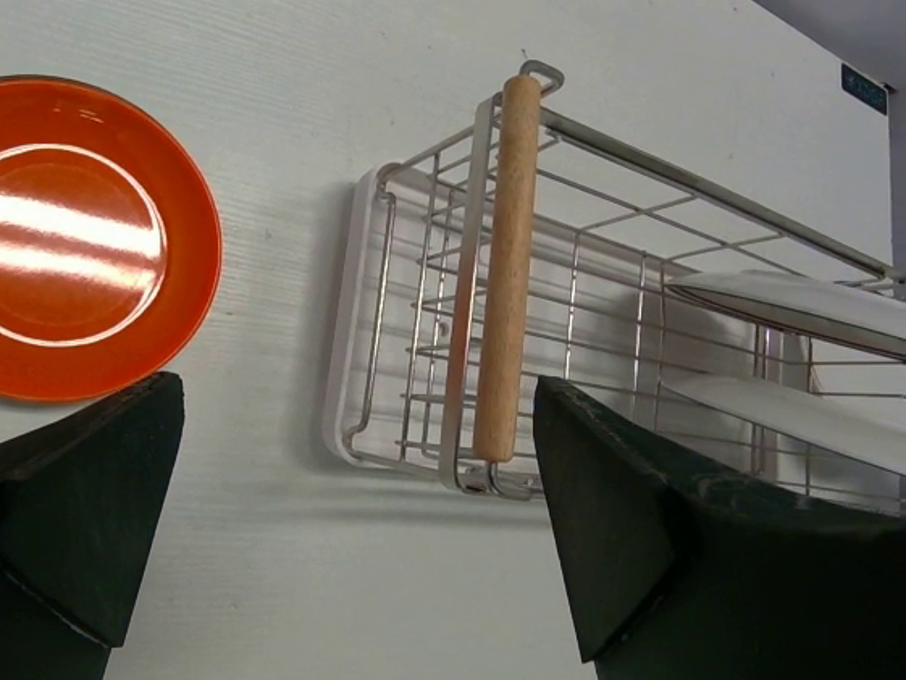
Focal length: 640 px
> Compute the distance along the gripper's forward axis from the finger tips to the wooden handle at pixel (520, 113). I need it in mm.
around 129mm
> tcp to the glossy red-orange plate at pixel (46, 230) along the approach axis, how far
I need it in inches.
around 5.8in
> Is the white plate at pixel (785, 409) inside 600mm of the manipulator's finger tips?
yes
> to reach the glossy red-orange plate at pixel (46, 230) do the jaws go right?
no
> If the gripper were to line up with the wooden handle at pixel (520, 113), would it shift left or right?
right
